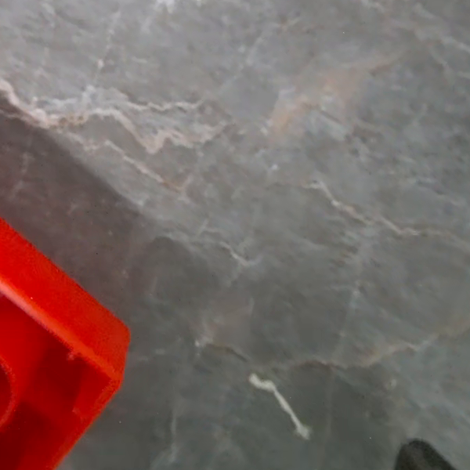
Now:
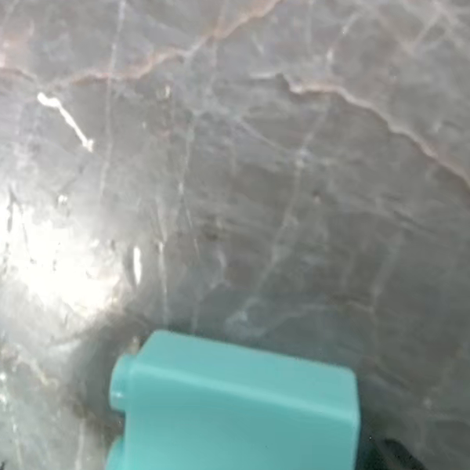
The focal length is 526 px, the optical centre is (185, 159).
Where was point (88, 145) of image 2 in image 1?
[303, 431]
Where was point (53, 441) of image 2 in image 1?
out of view
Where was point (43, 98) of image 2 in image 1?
[256, 380]
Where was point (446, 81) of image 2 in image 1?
out of view
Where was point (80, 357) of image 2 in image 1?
out of view
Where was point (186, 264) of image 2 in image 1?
out of view
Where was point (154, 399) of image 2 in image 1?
out of view
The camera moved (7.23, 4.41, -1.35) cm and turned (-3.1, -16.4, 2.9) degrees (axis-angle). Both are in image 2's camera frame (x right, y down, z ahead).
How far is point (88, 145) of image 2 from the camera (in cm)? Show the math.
Same point in image 1: (303, 431)
Lens distortion: small, but non-square pixels can throw off triangulation
Depth by eye ≈ 10.6 cm
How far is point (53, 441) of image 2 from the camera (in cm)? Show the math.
Same point in image 1: out of view, so can't triangulate
Depth by eye ≈ 11.5 cm
